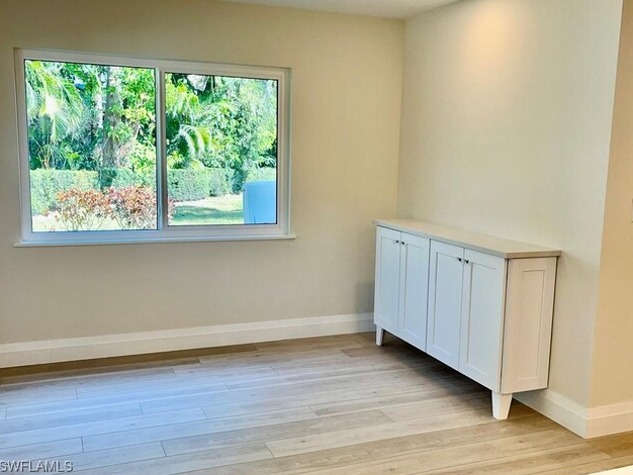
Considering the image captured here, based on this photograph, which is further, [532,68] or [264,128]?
[264,128]

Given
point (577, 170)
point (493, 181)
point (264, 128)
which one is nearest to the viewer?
point (577, 170)

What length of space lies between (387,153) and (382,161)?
8 centimetres

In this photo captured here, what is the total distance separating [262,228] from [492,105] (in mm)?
1863

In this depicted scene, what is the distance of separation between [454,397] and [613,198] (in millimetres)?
1430

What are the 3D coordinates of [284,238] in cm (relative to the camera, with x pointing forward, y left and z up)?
(428, 24, 0)

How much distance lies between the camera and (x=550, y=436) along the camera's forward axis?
9.44ft

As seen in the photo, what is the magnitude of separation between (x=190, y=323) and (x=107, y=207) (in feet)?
3.31

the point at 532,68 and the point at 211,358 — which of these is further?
the point at 211,358

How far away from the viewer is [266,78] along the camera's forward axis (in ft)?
13.7

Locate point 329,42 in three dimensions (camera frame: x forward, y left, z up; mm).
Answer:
(4234, -95, 1461)

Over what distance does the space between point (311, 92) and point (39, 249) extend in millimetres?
2189

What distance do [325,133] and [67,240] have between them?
1985mm

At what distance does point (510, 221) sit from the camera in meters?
3.36

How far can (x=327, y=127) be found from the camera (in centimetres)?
431

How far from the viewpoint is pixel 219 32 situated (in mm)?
3942

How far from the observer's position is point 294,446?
8.99 feet

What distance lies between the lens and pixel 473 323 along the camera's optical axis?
10.4ft

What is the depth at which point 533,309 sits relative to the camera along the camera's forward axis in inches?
118

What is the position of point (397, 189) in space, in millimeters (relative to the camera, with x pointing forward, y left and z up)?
(4591, -663, 391)

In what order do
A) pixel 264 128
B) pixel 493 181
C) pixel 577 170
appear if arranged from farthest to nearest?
pixel 264 128, pixel 493 181, pixel 577 170

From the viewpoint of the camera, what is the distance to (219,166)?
4.12 m

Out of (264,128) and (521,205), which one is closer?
(521,205)
